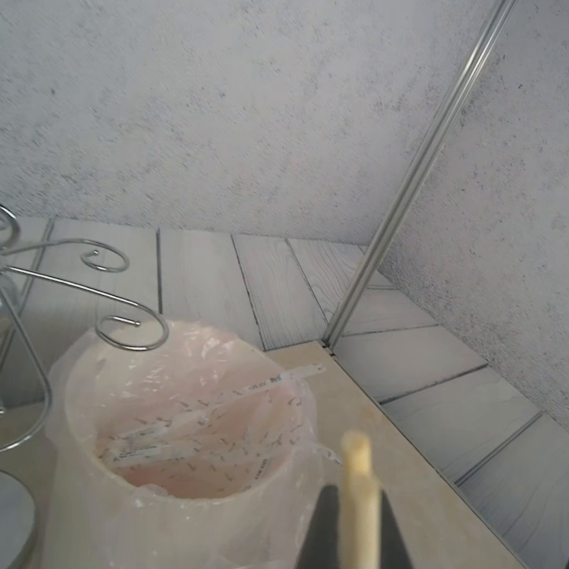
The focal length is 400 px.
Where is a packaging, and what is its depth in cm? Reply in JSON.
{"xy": [182, 426], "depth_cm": 38.3}
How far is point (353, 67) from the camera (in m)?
0.595
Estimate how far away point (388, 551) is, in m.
0.072
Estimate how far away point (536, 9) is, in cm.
71.1
